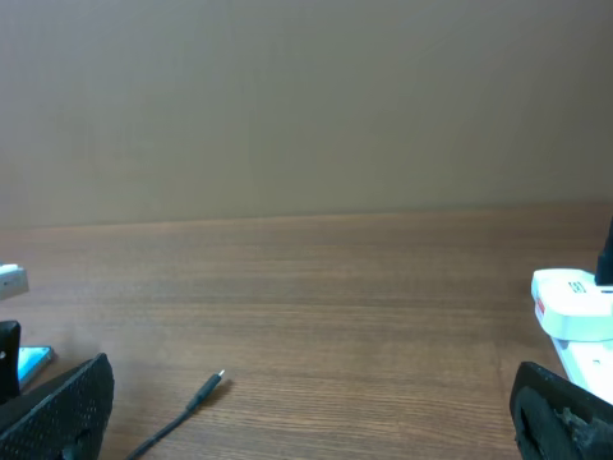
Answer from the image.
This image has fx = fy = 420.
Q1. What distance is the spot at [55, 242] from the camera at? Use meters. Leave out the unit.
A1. 0.686

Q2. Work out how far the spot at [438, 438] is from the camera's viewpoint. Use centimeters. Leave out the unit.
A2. 27.6

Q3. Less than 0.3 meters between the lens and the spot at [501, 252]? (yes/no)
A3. no

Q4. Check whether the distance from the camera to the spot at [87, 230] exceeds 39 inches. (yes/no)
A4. no

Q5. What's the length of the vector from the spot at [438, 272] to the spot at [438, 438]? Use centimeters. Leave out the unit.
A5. 21.1

